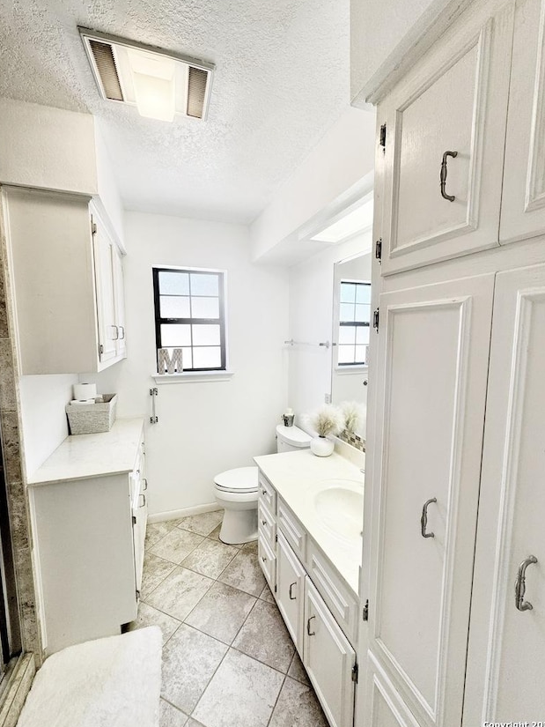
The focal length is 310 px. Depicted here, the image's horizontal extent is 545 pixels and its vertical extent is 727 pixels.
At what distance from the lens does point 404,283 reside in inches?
30.6

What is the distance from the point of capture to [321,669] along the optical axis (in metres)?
1.24

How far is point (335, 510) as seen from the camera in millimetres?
1600

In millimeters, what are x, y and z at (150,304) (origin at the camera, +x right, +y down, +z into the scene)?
(-1016, -489, 2577)

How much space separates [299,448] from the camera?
252cm

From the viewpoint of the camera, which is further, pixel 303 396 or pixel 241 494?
pixel 303 396

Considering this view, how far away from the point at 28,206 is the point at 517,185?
71.1 inches

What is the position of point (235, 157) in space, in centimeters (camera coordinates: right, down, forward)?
(-21, -115, 173)

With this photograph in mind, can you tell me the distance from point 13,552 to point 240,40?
228 cm

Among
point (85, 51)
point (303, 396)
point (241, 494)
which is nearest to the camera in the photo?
point (85, 51)

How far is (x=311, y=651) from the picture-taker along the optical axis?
1.34 metres

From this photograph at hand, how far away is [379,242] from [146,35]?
1.06 metres

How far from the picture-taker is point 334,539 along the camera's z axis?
1.23 meters

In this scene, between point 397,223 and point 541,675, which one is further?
point 397,223

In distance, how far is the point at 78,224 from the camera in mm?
1477

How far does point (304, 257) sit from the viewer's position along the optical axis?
2.59 meters

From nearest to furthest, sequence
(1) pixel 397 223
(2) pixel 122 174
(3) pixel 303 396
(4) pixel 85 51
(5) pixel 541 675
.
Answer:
(5) pixel 541 675 < (1) pixel 397 223 < (4) pixel 85 51 < (2) pixel 122 174 < (3) pixel 303 396

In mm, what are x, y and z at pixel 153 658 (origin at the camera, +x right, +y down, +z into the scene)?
(-595, 1480, 1538)

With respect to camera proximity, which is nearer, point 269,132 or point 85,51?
point 85,51

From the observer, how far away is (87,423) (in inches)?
84.8

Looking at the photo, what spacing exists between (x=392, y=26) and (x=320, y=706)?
2.34m

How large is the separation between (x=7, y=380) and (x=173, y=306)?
1524 mm

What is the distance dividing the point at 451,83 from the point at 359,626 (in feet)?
4.79
